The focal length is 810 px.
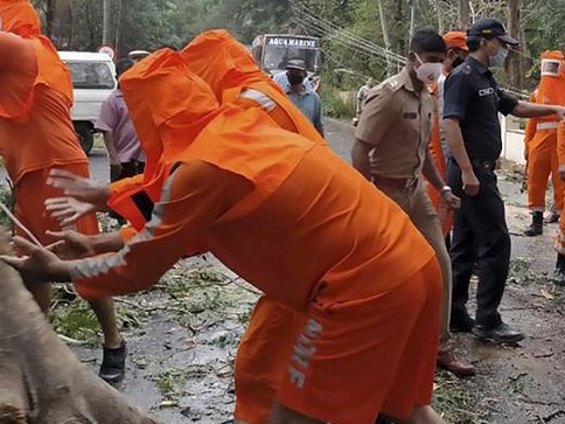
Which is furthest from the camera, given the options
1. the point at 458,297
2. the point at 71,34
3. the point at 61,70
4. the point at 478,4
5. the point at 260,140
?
the point at 71,34

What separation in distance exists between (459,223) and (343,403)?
3.11 meters

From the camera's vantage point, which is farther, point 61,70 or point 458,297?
point 458,297

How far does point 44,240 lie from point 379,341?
97.1 inches

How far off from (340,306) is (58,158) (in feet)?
8.32

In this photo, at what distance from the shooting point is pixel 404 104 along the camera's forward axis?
4292mm

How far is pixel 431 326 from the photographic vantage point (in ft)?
8.02

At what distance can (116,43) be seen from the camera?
3645 centimetres

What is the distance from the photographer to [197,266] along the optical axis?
729 centimetres

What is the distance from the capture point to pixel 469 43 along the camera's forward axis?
514 centimetres

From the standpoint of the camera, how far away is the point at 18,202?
4.43 m

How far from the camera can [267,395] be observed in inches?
115

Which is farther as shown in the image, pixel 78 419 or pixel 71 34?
pixel 71 34

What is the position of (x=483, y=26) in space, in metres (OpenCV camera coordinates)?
(1.29, -1.19, 5.08)

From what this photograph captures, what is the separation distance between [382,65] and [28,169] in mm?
26737

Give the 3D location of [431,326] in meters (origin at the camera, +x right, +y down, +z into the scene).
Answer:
(0.45, 0.35, 2.44)

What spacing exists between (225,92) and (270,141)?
530 mm

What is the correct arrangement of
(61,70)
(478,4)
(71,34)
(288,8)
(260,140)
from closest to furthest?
(260,140) → (61,70) → (478,4) → (71,34) → (288,8)

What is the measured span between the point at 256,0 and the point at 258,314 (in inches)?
1695

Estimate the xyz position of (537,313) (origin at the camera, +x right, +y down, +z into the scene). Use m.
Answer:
(1.93, 0.77, 5.96)

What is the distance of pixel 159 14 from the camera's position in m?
40.9

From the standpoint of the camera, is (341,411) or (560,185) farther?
(560,185)

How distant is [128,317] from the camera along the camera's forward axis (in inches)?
228
